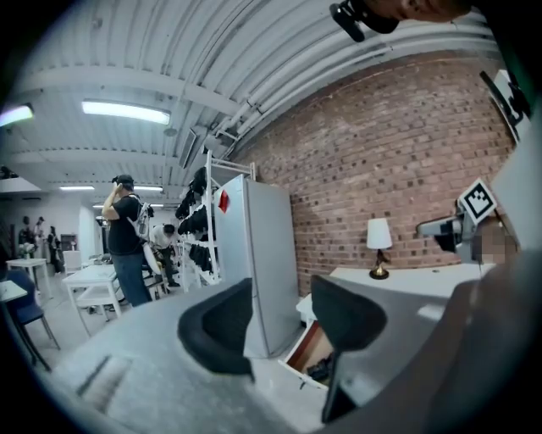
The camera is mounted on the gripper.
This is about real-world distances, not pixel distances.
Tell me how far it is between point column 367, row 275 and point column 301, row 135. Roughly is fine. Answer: 1373 mm
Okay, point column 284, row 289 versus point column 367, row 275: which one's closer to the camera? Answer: point column 367, row 275
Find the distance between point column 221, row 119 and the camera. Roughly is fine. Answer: 1661 mm
